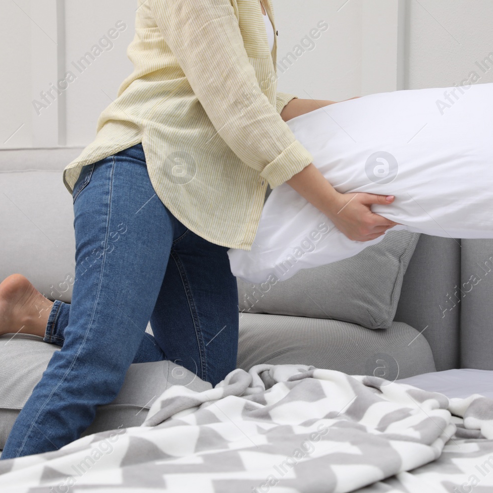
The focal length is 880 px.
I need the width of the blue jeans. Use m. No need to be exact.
0.3 meters
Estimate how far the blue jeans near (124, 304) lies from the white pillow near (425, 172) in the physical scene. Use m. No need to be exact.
0.6 meters
